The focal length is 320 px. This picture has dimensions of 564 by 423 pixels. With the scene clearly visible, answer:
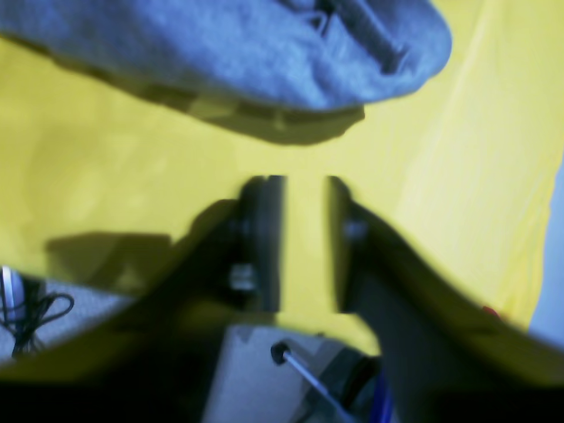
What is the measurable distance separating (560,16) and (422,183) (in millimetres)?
279

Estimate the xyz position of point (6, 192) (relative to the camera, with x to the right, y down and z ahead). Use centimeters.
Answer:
(-10.0, -0.7, 12.3)

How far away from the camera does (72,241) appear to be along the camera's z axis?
0.134 meters

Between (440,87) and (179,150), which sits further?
(440,87)

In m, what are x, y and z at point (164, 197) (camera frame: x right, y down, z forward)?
(-0.052, -0.006, 0.148)

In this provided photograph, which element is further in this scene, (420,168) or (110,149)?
(420,168)

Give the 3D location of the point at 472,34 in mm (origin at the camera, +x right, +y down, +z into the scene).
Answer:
(147, -137, 239)

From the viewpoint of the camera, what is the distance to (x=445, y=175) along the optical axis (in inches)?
9.62

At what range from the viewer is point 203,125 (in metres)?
0.152

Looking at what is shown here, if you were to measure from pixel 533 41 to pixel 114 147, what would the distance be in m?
0.370

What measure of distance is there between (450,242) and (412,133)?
0.334 ft

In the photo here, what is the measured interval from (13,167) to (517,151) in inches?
14.79

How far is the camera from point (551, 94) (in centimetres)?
32.6

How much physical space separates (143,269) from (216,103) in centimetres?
8.3

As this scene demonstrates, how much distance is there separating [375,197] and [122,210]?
0.146 metres

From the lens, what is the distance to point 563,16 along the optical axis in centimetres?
32.1

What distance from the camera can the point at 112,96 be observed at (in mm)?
134

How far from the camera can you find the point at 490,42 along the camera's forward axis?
25.3 centimetres

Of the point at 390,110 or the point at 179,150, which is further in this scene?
the point at 390,110

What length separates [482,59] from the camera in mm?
251

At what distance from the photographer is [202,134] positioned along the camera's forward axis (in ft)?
0.499
